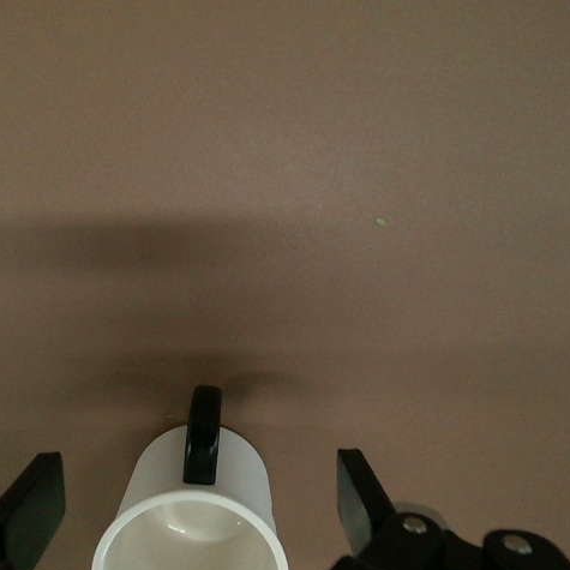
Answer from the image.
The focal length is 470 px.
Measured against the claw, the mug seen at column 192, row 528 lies left.
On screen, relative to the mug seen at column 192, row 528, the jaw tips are higher.
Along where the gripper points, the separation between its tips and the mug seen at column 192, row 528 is 13 centimeters.
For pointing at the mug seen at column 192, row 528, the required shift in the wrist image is down.
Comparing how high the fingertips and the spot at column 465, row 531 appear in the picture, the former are higher.
